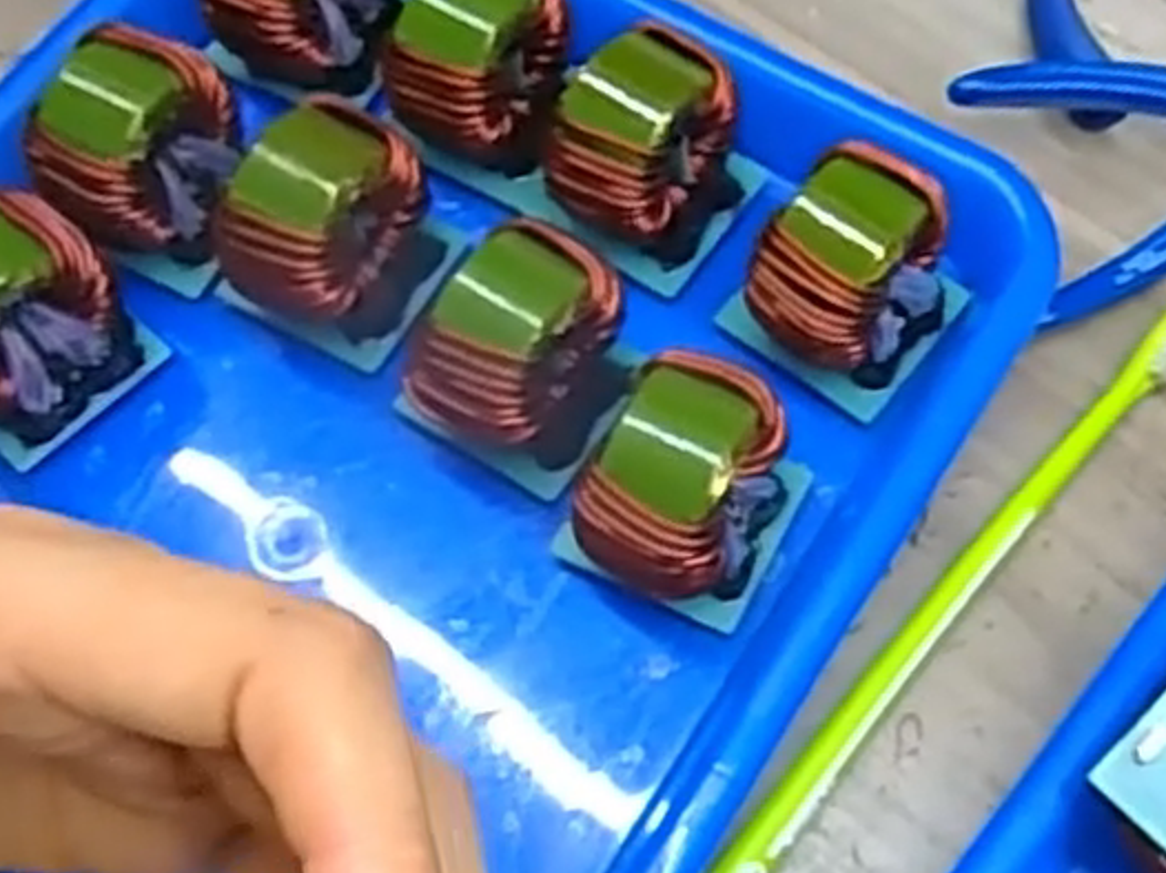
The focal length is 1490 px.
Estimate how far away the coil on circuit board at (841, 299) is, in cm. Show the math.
Edges: (930, 176), (791, 373)
True size ≈ 5.6 cm
Size in the image = sqrt((930 - 791)^2 + (373 - 176)^2) = 241 px
Depth = focal length * true size / size in the image = 1490 * 5.6 / 241 = 34.6 cm
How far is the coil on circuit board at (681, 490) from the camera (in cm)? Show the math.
Edges: (750, 367), (634, 597)
True size ≈ 5.7 cm
Size in the image = sqrt((750 - 634)^2 + (597 - 367)^2) = 258 px
Depth = focal length * true size / size in the image = 1490 * 5.7 / 258 = 32.9 cm
